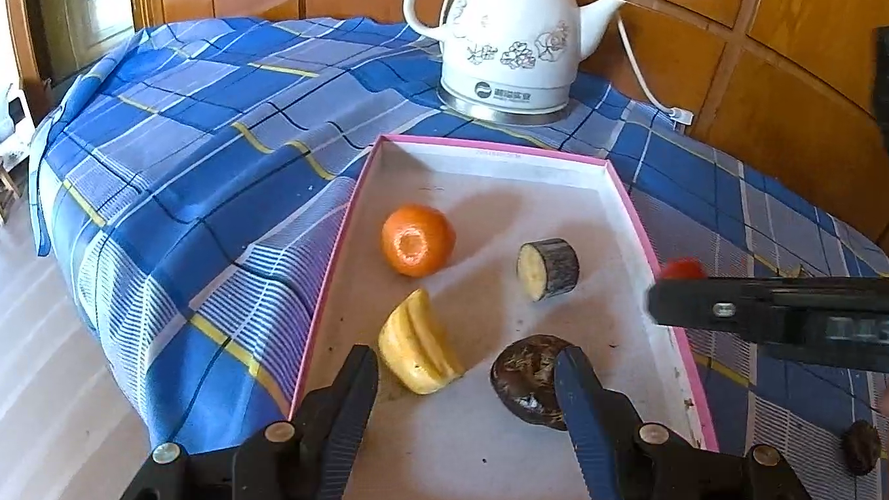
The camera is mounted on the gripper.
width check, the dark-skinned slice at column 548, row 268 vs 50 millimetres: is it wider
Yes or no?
no
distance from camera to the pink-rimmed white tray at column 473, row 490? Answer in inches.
The camera is 6.1 inches from the pink-rimmed white tray at column 473, row 490.
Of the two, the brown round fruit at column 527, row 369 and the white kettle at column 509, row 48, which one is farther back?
That's the white kettle.
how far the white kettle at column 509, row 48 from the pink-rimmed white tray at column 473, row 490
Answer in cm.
Roughly 35.7 centimetres.
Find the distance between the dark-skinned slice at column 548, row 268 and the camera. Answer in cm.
About 21.6 centimetres.
